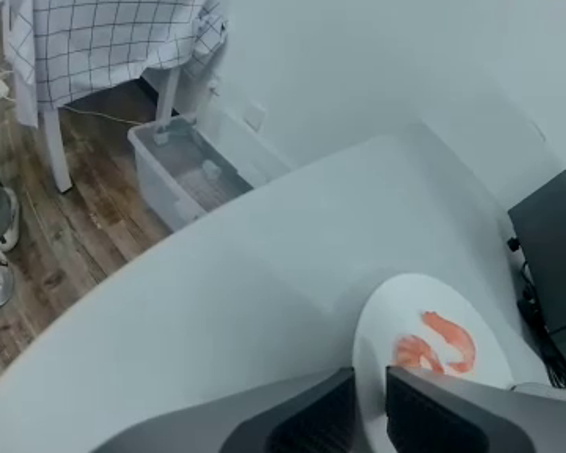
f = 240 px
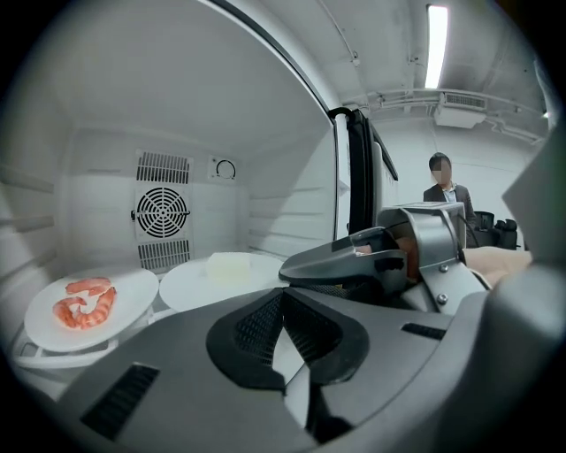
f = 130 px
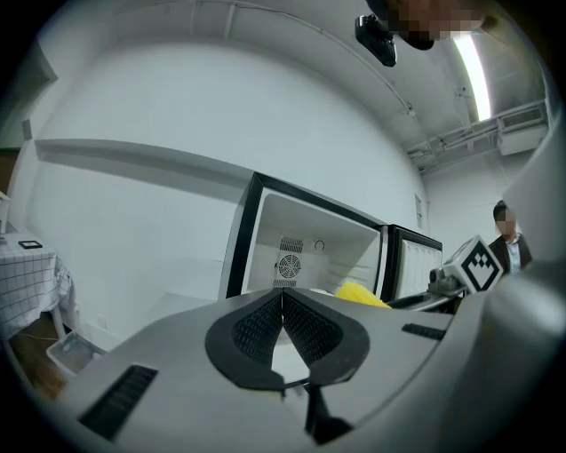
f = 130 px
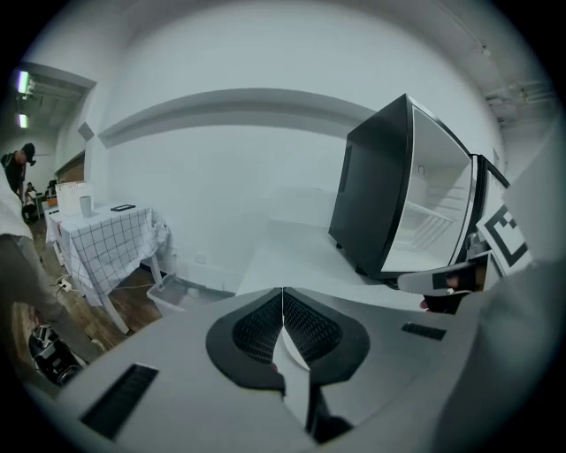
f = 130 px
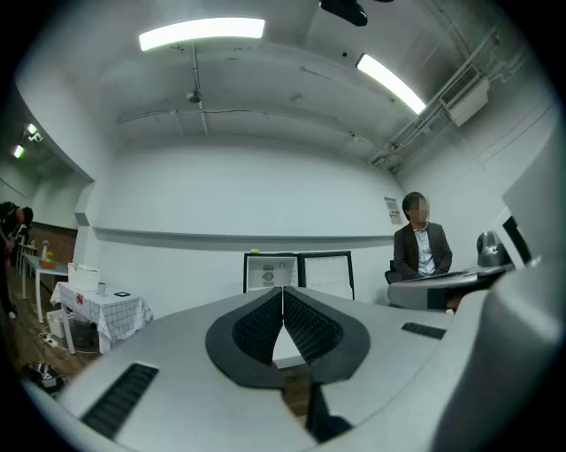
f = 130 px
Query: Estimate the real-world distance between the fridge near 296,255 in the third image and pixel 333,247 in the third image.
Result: Looks like 162 mm.
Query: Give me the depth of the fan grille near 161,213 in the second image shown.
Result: The camera is 171 mm from the fan grille near 161,213 in the second image shown.
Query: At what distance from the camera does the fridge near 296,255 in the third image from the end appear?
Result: Looks like 470 mm.
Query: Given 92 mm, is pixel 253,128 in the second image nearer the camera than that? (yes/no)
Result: no
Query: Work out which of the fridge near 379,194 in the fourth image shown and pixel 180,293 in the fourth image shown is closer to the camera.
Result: The fridge near 379,194 in the fourth image shown is nearer.
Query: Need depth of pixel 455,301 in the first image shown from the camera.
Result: Its depth is about 137 mm.
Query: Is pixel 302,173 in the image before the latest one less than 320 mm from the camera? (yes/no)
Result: no
